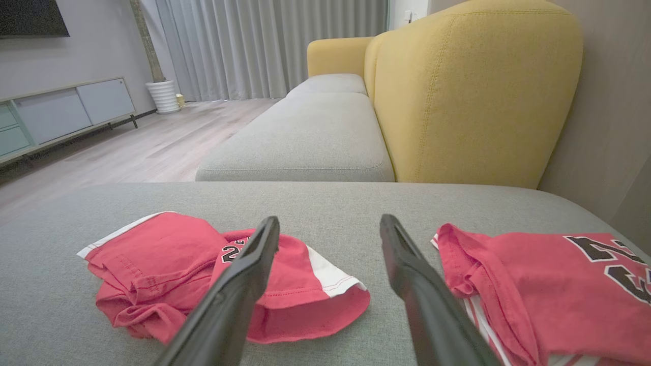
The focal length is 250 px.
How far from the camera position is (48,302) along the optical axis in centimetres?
27.1

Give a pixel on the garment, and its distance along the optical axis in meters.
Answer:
(168, 259), 0.241 meters

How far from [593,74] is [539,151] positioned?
0.528ft

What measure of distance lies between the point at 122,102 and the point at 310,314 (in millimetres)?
3165

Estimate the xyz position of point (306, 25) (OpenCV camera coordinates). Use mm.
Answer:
(-255, -2354, 3248)

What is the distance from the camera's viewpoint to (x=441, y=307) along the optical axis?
0.218 ft

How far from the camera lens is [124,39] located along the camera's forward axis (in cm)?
278.3

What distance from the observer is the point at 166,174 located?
4.984 ft

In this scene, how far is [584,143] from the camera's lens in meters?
0.469

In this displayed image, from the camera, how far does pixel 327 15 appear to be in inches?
125.06

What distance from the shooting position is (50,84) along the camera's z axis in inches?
81.53

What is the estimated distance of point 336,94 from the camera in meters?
1.405

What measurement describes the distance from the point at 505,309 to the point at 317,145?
1.976 ft

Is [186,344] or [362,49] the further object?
[362,49]

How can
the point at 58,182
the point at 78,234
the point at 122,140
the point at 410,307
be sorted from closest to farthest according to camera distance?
the point at 410,307, the point at 78,234, the point at 58,182, the point at 122,140

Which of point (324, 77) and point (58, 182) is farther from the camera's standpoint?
point (324, 77)

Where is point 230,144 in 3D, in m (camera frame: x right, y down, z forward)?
(-0.301, -0.185, 0.783)

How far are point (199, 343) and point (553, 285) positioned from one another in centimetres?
29.2
